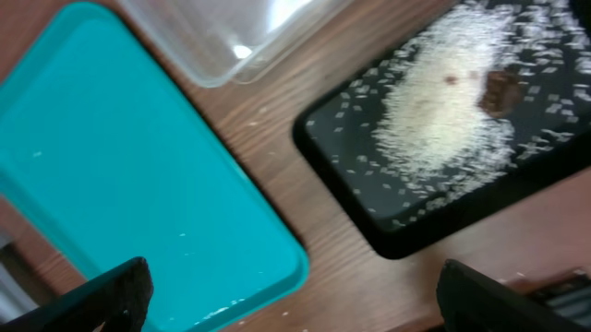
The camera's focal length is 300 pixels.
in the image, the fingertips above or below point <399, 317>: above
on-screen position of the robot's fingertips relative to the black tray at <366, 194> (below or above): below
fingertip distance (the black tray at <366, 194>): 0.256 m
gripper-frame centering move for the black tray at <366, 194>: 0.081 m to the right and 0.099 m down
